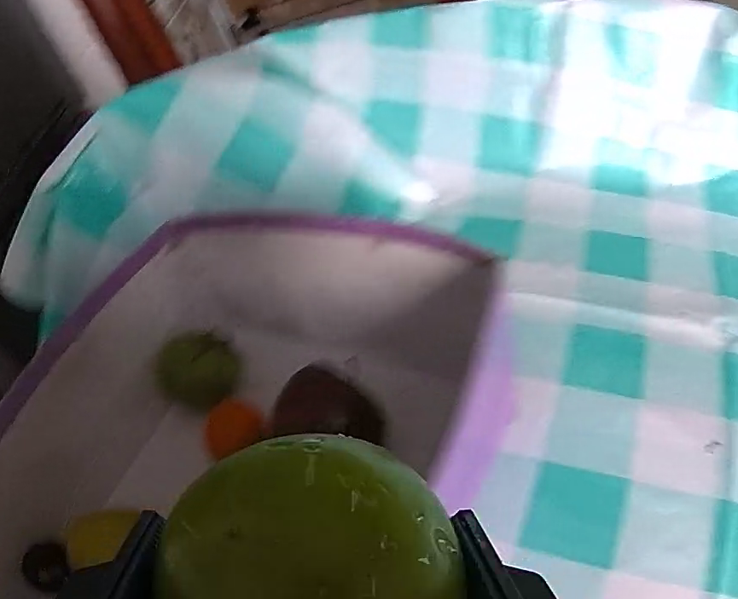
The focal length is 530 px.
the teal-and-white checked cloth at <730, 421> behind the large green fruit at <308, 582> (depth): 199 mm
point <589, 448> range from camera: 288 mm
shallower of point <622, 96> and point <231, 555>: point <231, 555>
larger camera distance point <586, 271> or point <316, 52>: point <316, 52>
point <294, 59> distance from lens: 509 mm
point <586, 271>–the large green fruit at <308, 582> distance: 374 mm
